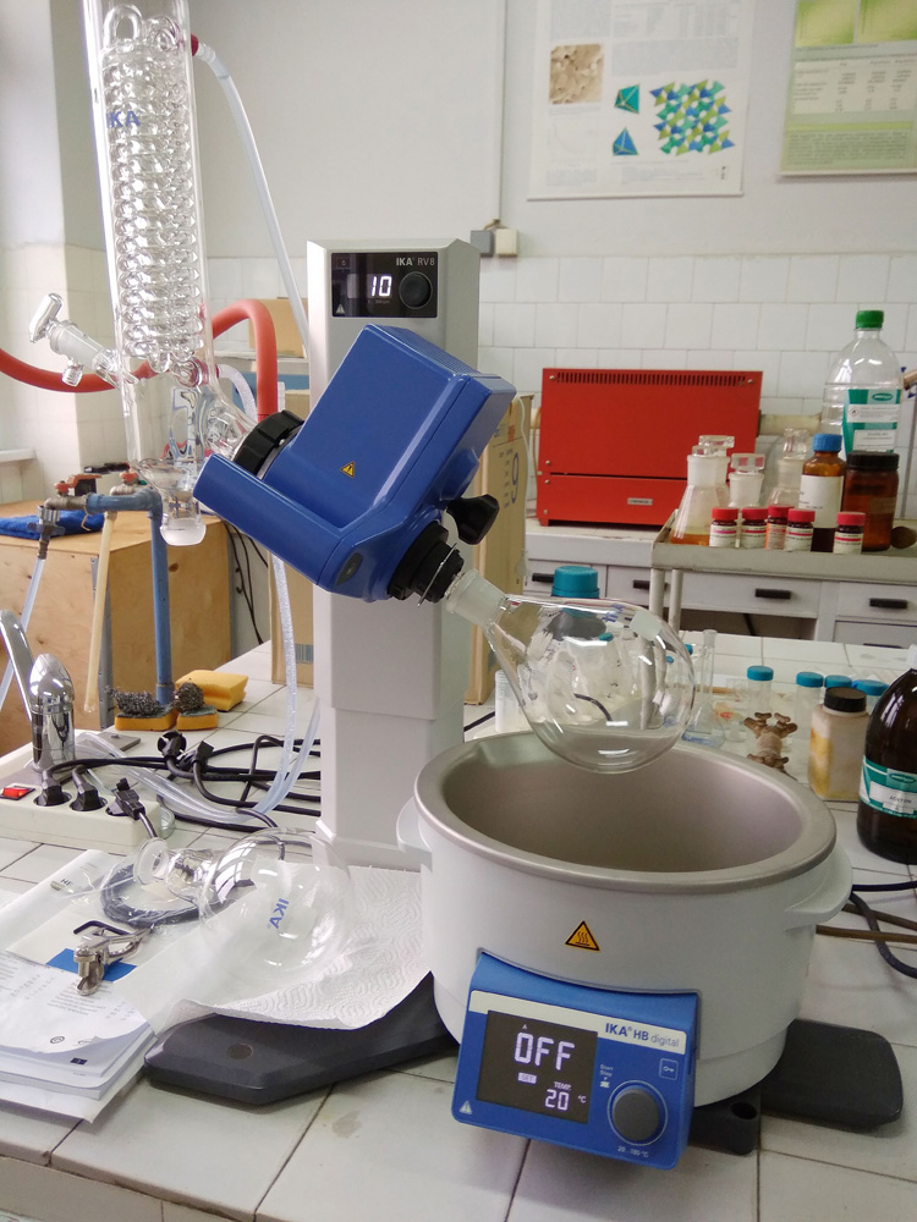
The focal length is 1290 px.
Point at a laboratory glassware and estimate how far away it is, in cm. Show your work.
Pixel: (585, 672)
Endpoints: (450, 587), (680, 733)
Apparent span = √((680 − 450)² + (733 − 587)²) = 272 px
True span ≈ 21.7 cm
Distance = focal length × true span / apparent span = 1290 × 21.7 / 272 = 102.9 cm
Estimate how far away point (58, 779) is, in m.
1.358
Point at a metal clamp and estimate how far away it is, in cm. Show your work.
Pixel: (103, 956)
Endpoints: (77, 981), (144, 929)
Apparent span = √((144 − 77)² + (981 − 929)²) = 85 px
True span ≈ 7.2 cm
Distance = focal length × true span / apparent span = 1290 × 7.2 / 85 = 109.3 cm
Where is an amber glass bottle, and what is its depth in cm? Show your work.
Pixel: (823, 488)
Endpoints: (821, 550), (825, 433)
Apparent span = √((825 − 821)² + (550 − 433)²) = 117 px
True span ≈ 16.2 cm
Distance = focal length × true span / apparent span = 1290 × 16.2 / 117 = 178.6 cm
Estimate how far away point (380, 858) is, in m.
1.213
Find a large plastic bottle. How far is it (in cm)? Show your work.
Pixel: (863, 390)
Endpoints: (860, 449), (869, 309)
Apparent span = √((869 − 860)² + (449 − 309)²) = 140 px
True span ≈ 21.1 cm
Distance = focal length × true span / apparent span = 1290 × 21.1 / 140 = 194.4 cm
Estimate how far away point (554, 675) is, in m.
1.039
